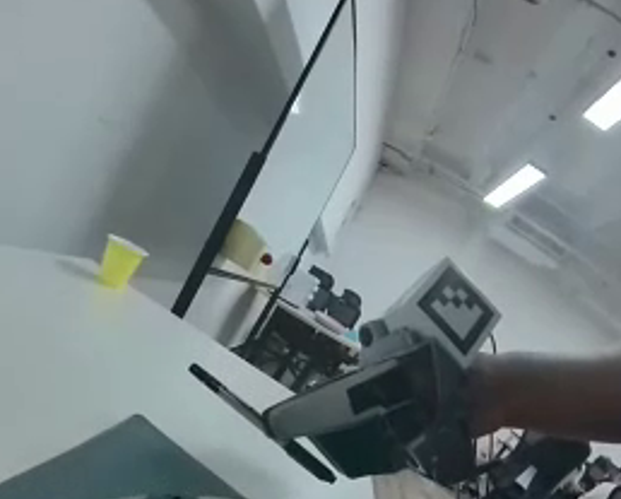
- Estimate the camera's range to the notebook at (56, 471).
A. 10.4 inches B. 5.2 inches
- B. 5.2 inches
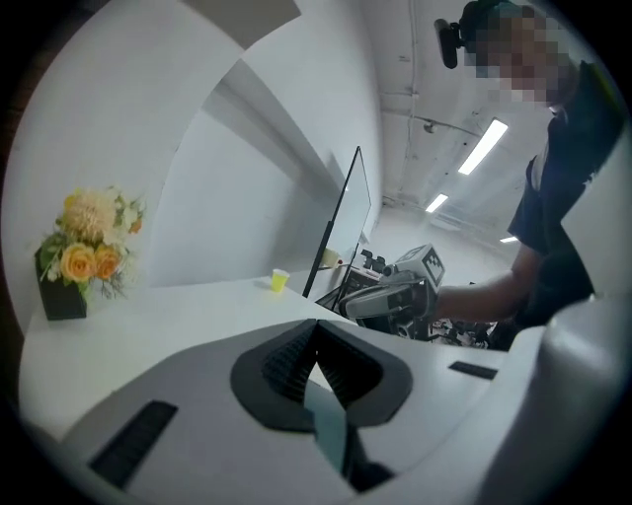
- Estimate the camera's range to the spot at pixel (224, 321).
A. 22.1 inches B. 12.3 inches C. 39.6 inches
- B. 12.3 inches
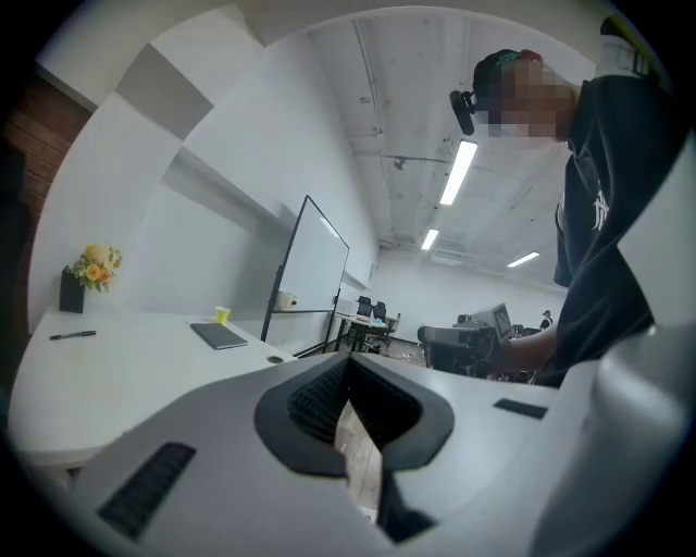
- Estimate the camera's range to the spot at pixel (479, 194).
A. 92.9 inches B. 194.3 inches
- A. 92.9 inches
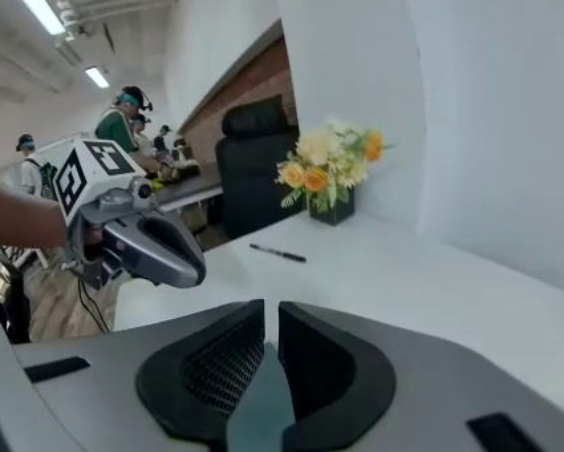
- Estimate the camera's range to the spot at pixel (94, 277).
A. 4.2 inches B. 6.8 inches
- B. 6.8 inches
